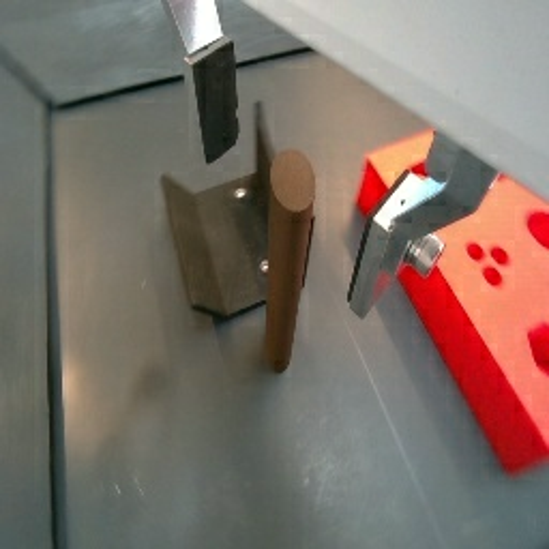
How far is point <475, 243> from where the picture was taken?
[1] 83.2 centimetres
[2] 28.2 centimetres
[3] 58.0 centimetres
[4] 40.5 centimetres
2
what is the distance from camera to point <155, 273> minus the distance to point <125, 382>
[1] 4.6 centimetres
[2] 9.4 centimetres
1
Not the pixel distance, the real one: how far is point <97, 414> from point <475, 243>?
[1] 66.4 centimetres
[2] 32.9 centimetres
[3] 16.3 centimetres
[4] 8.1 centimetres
2
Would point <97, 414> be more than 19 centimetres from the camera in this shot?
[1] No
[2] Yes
2
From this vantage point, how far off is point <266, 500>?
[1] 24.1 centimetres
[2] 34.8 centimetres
1
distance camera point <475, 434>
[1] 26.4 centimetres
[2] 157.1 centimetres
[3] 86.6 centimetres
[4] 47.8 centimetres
1
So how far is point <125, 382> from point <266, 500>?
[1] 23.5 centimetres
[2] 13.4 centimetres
2
